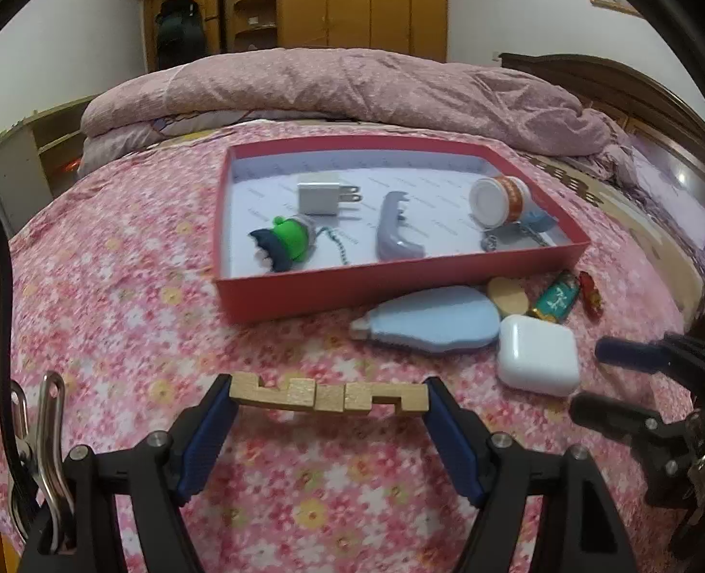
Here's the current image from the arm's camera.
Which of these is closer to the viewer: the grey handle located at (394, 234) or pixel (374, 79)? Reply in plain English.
The nearer one is the grey handle located at (394, 234).
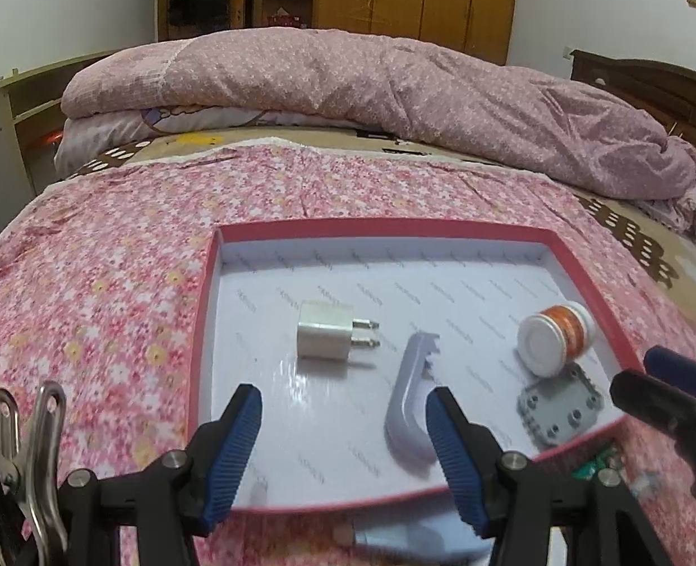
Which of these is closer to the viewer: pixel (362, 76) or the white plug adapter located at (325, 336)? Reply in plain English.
The nearer one is the white plug adapter located at (325, 336).
